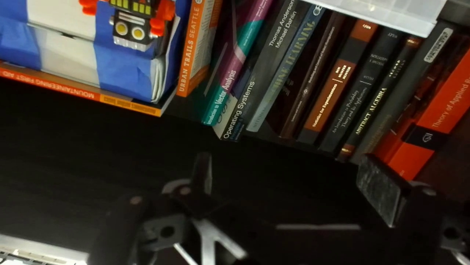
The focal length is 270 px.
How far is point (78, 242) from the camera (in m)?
0.320
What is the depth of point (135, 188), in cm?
40.7
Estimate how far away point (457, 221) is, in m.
0.110
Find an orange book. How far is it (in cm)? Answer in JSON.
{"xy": [433, 135], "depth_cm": 37.0}
